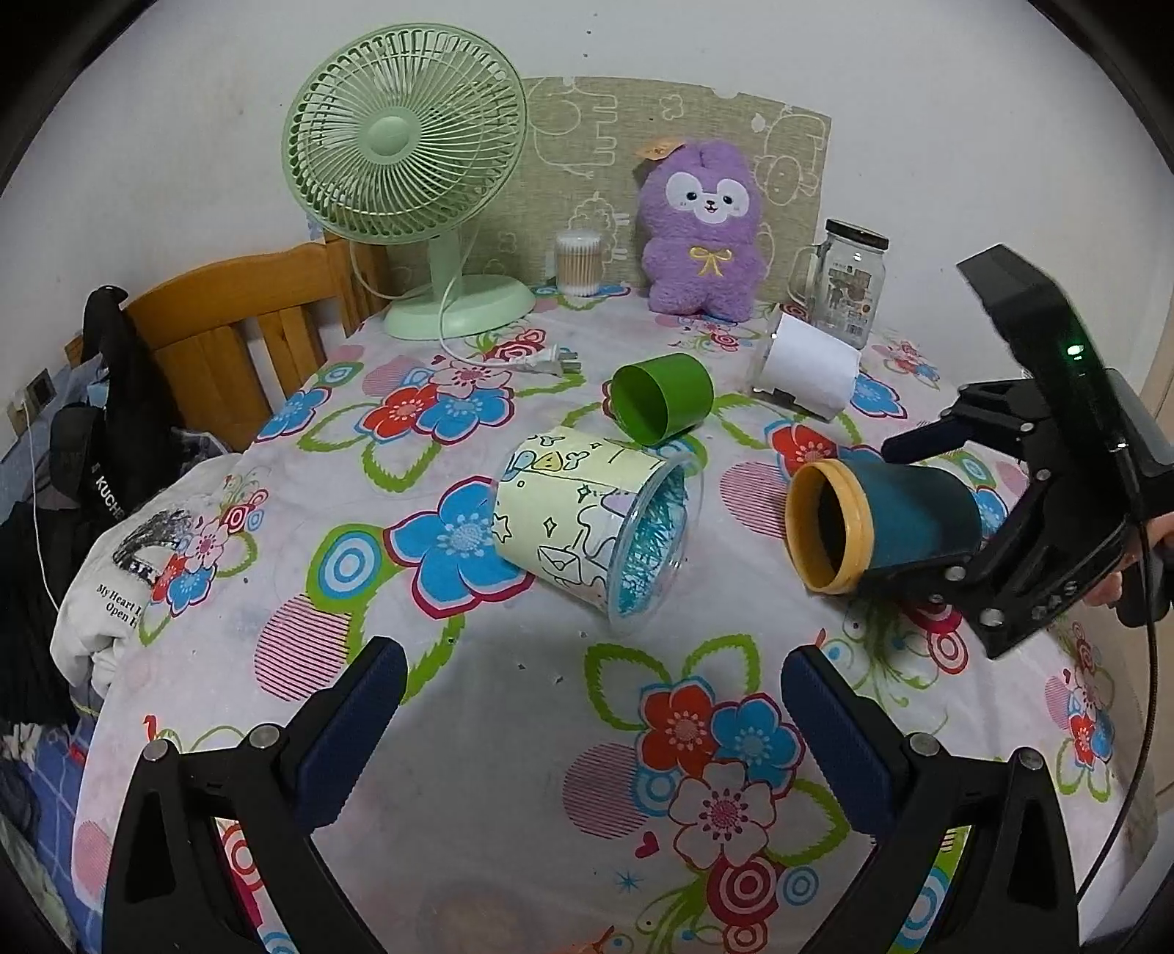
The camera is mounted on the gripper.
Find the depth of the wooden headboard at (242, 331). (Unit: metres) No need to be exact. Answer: 0.53 metres
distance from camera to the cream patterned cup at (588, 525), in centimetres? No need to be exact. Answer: 16 centimetres
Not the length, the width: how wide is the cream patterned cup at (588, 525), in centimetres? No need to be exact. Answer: 6 centimetres
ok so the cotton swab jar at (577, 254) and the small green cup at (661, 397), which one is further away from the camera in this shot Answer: the cotton swab jar
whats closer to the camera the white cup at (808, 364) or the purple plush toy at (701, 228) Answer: the white cup
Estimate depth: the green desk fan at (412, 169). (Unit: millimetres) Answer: 262 millimetres
